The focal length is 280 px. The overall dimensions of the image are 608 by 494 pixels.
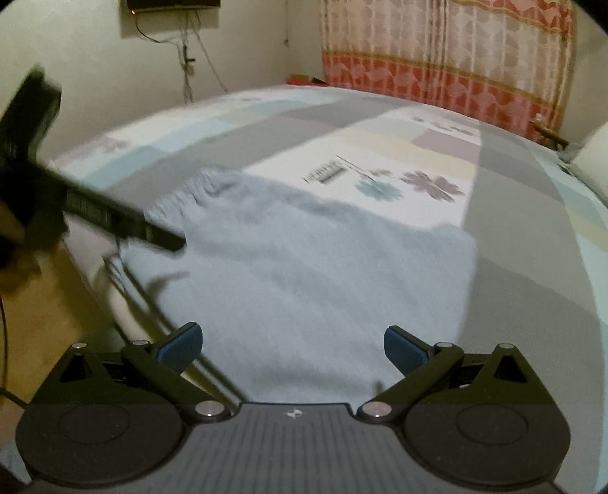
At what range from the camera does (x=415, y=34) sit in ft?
5.142

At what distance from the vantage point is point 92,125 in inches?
45.47

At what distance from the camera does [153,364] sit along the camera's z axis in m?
0.074

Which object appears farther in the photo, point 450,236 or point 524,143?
point 524,143

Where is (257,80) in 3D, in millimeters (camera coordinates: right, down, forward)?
(-321, -1502, 1983)

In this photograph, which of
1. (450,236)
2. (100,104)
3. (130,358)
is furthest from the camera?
(100,104)

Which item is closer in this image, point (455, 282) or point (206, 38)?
point (455, 282)

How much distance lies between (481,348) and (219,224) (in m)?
0.271

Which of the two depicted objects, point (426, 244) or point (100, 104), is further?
point (100, 104)

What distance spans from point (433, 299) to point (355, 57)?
2561mm

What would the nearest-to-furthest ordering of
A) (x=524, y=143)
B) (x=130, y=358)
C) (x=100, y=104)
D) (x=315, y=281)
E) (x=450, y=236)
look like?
(x=130, y=358) → (x=315, y=281) → (x=450, y=236) → (x=524, y=143) → (x=100, y=104)

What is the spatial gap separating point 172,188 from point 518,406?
47.7cm

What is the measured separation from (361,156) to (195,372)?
18.62 inches

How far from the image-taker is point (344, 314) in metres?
0.216

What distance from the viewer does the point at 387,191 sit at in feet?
1.326

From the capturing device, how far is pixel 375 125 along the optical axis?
70.2 centimetres

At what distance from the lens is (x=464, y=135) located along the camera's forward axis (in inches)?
28.41

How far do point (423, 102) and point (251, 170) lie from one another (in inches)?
85.45

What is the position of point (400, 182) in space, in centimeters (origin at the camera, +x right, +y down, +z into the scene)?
(17.0, -13.3, 43.2)

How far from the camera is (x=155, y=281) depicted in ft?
0.734

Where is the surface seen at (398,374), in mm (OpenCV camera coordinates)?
(73, 79, 184)

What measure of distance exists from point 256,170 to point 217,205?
174 mm

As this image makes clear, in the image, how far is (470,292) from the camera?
0.237 m
